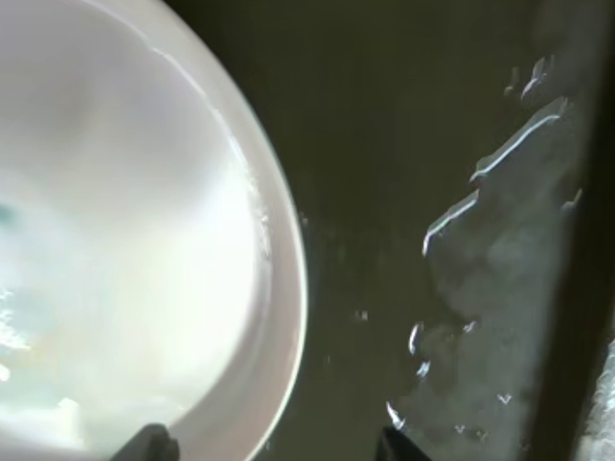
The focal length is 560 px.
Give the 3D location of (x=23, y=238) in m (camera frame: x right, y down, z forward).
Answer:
(-0.090, 0.002, 0.168)

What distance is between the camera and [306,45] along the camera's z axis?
0.14 metres

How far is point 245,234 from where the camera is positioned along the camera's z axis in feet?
0.53

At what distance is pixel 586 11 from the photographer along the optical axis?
13.4 centimetres

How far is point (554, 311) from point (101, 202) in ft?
0.44

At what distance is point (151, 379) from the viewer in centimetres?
17.9

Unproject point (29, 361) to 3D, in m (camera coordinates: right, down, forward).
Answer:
(-0.095, 0.045, 0.181)

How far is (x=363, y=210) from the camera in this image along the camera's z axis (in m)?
0.15

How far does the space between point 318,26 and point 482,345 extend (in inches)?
3.92

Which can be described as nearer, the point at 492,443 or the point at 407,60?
the point at 407,60

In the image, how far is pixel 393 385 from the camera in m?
0.17

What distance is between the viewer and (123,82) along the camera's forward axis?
0.15 m

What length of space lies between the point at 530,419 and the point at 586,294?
1.68 inches

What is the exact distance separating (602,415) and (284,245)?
4.16 inches

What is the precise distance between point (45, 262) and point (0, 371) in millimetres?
47

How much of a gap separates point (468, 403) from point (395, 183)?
72 mm

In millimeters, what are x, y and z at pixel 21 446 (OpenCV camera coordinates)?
(-102, 77, 188)

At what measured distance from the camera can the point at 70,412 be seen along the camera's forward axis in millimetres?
184

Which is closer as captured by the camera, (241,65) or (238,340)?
(241,65)

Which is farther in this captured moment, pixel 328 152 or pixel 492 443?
pixel 492 443

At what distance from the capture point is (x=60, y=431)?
185mm
